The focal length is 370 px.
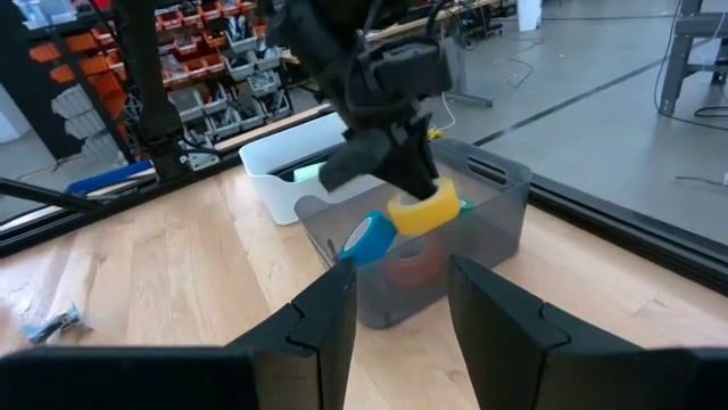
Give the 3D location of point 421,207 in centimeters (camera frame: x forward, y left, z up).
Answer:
(33.0, -5.1, -0.1)

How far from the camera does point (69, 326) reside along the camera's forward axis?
40.2cm

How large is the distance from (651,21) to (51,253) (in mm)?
5401

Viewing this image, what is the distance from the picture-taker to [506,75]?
3524 mm

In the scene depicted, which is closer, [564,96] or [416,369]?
[416,369]

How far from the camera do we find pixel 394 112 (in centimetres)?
30.5

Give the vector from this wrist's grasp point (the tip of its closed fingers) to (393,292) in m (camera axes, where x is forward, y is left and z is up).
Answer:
(0.187, -0.012, -0.050)

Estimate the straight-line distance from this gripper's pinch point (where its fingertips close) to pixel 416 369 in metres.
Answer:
0.20

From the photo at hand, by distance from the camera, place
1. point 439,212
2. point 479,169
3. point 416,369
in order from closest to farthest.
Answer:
1. point 416,369
2. point 439,212
3. point 479,169

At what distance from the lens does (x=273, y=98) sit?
7.448 feet

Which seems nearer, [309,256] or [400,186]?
[400,186]

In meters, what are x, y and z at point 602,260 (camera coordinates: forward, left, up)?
(0.327, -0.213, -0.048)

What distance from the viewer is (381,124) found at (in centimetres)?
30.8

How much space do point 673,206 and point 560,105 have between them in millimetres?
1349

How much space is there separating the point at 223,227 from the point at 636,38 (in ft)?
15.06

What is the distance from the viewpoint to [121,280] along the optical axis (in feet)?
1.52

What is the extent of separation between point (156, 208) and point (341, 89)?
0.48 metres

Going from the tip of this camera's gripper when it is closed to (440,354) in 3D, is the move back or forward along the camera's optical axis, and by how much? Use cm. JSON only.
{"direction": "forward", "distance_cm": 17.6}

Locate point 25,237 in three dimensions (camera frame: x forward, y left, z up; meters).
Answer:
(0.597, 0.558, -0.051)

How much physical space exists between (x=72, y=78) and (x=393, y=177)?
8.709 feet

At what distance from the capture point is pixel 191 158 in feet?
2.30

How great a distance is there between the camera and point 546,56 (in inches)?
147.65

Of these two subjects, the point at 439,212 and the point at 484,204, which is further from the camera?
the point at 439,212

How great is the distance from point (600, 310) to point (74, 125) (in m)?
2.97

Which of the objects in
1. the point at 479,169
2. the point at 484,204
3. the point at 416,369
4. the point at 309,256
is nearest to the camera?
the point at 416,369

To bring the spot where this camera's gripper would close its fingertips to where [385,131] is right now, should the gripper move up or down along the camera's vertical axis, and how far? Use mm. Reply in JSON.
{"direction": "up", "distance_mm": 81}

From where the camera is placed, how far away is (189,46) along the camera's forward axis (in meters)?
2.04
